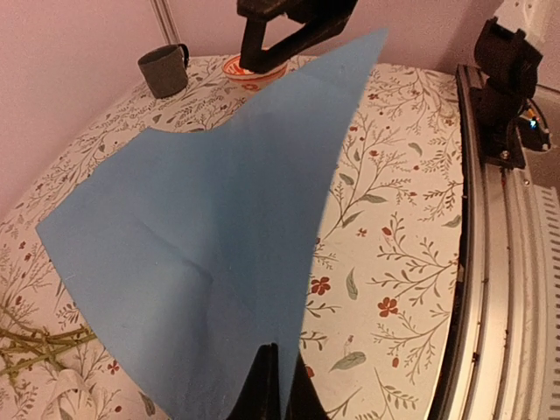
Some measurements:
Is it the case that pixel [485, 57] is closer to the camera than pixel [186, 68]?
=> Yes
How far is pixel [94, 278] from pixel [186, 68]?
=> Looks like 51.4 centimeters.
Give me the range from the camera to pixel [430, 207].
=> I'd estimate 29.1 centimeters.
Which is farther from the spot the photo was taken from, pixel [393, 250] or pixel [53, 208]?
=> The farther one is pixel [53, 208].
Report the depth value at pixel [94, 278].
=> Roughly 27.5 centimeters from the viewpoint.
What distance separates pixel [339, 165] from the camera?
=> Looks like 35.2 centimeters.
